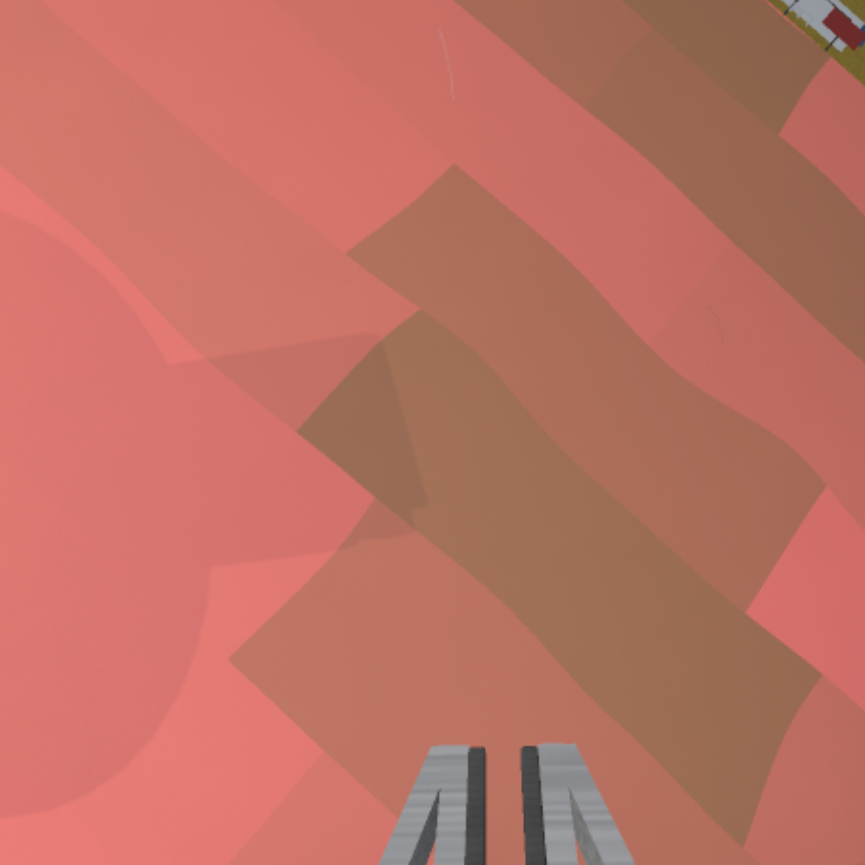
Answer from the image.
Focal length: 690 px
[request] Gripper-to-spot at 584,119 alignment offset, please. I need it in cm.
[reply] right by 2.1 and up by 7.6
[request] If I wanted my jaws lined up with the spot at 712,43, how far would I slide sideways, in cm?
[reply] right by 5.7
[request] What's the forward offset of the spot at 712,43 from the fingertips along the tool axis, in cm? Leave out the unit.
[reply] 14.0
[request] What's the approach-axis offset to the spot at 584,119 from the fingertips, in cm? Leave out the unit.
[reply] 11.6
